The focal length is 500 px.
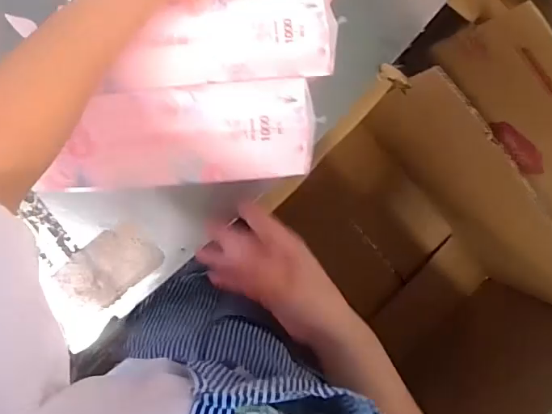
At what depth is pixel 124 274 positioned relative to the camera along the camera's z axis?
55.8 centimetres

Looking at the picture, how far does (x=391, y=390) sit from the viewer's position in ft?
1.29

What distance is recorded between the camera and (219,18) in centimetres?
41.3

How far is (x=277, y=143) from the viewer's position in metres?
0.43

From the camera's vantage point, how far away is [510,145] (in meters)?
0.73

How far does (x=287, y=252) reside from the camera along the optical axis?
0.41m

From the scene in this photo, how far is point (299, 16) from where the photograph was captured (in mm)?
426

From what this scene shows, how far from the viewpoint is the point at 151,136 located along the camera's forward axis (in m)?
0.42

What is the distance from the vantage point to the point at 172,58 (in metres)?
0.41
